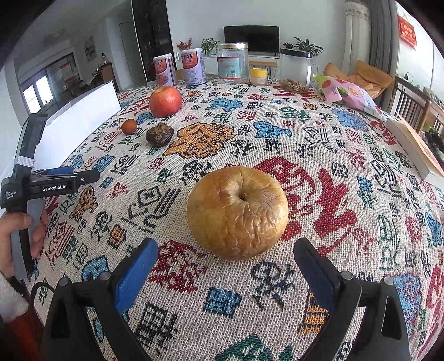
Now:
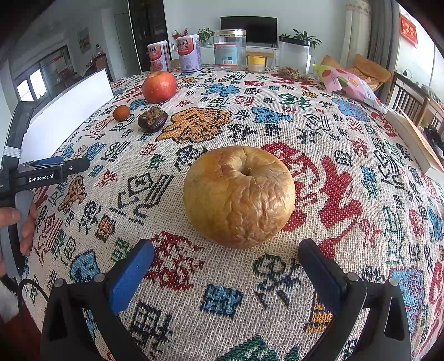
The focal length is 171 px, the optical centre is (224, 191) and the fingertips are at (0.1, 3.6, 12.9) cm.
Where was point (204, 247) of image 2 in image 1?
[208, 255]
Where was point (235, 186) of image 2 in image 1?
[231, 213]
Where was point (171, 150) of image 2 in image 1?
[177, 165]
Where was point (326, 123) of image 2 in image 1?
[325, 136]
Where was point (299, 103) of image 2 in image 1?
[300, 116]
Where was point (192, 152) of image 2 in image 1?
[197, 167]
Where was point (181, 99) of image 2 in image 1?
[186, 114]
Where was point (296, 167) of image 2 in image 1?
[293, 181]
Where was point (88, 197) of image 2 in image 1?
[99, 207]
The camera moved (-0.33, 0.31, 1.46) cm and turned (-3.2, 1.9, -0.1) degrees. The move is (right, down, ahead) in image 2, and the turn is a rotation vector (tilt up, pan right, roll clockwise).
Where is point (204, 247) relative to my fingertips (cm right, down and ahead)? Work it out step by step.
Same point in image 1: (208, 255)
Lens distortion: small
Without the rotation = (208, 255) rotated by (3.2, -1.9, 0.1) degrees = (203, 245)
Disparity in y = 245 - 247 = -2 px, too small to triangulate
Depth by eye ≈ 11.6 cm
Right of the camera ≈ -1.4 cm
Down from the camera ≈ 4.0 cm
Offset = (right, down, depth) - fingertips = (-1.4, 4.0, 11.6) - (0.1, 3.6, 12.9) = (-1.5, 0.4, -1.3) cm
Would the fingertips close on that exact spot? yes
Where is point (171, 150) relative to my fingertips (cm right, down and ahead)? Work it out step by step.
Same point in image 1: (177, 165)
Lens distortion: small
Without the rotation = (177, 165) rotated by (3.2, -1.9, 0.1) degrees = (170, 155)
Disparity in y = 155 - 150 = 5 px, too small to triangulate
Depth by eye ≈ 18.3 cm
Right of the camera ≈ -6.0 cm
Down from the camera ≈ -4.6 cm
Offset = (right, down, depth) - fingertips = (-6.0, -4.6, 18.3) - (0.1, 3.6, 12.9) = (-6.1, -8.2, 5.4) cm
Would the fingertips close on that exact spot? no
